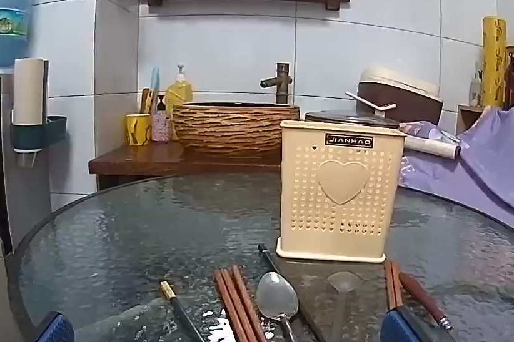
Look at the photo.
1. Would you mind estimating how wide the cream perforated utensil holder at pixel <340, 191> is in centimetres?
13.0 centimetres.
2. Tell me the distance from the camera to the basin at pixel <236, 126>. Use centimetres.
99.3 centimetres.
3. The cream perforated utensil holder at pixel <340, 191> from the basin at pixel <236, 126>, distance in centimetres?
61.7 centimetres.
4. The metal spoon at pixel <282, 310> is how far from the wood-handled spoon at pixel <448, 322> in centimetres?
15.4 centimetres.
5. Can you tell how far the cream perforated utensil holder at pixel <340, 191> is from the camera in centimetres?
41.4 centimetres.
